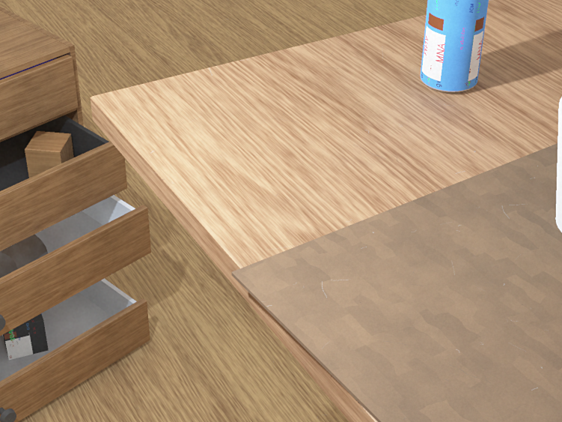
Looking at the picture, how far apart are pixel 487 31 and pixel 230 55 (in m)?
1.90

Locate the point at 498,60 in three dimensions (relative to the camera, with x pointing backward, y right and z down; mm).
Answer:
(-984, 213, -147)

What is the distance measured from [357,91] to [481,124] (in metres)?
0.12

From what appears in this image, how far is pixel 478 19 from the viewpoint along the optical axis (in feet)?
2.91

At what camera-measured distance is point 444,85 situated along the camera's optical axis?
918mm

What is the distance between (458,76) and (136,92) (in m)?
0.29

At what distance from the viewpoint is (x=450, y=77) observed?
0.91m

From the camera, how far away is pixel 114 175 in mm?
1678

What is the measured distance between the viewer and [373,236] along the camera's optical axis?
0.74m

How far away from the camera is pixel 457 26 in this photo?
2.900 feet

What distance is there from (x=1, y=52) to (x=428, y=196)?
3.504 feet

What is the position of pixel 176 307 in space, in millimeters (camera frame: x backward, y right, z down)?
(-1978, -204, 189)

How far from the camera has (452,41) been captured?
892 millimetres

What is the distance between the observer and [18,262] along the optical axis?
170.7 cm

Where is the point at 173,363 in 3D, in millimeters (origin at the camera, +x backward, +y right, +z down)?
(-1849, -196, 278)

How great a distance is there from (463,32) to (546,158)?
140 millimetres

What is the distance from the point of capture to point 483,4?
881mm
